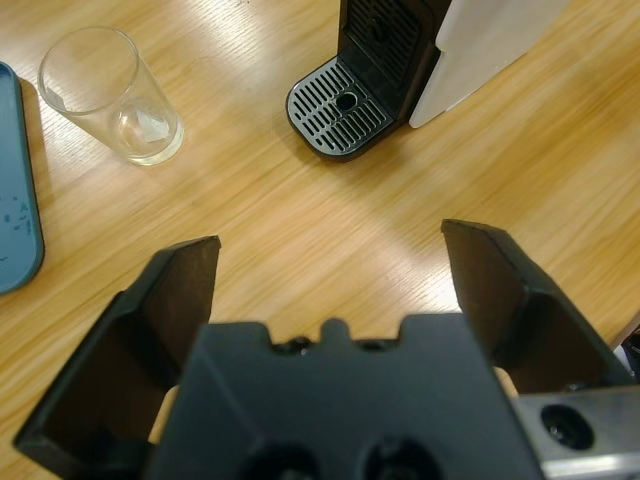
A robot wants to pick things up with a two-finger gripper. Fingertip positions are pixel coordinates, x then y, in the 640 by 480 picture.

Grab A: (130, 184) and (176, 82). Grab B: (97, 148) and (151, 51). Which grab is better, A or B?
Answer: B

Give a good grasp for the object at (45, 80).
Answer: [[61, 129], [154, 55]]

